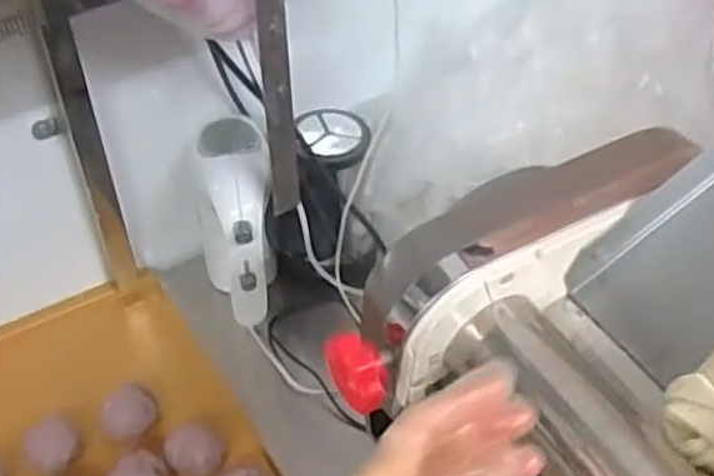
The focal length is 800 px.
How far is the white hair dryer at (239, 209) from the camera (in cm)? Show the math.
Edge pixels: (228, 116), (242, 326)
Physical span ≈ 21.1 cm
Span in pixels = √((242 - 228)² + (326 - 116)²) = 210 px
Distance from the camera = focal length × physical span / span in pixels = 800 × 21.1 / 210 = 80.4 cm
